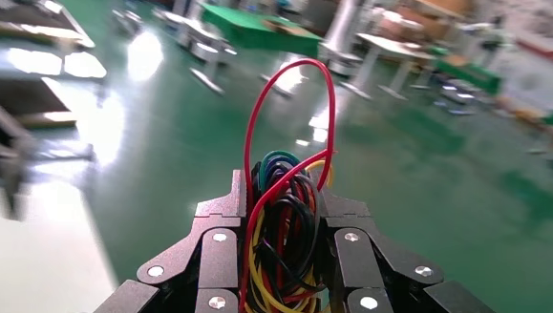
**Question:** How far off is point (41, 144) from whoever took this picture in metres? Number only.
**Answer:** 1.62

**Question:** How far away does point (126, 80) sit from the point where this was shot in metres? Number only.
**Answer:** 3.44

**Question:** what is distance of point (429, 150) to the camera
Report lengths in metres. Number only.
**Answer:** 4.66

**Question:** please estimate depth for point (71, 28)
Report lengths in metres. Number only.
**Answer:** 1.77

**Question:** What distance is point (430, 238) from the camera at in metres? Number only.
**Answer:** 2.91

